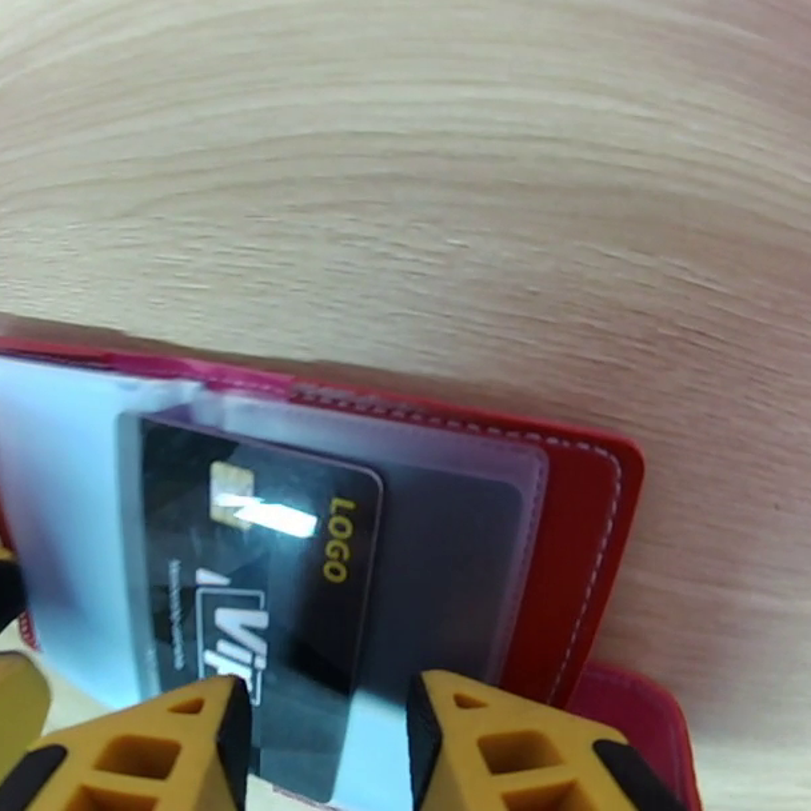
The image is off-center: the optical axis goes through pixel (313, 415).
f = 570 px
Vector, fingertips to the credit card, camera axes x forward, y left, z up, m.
(0.008, 0.013, 0.029)

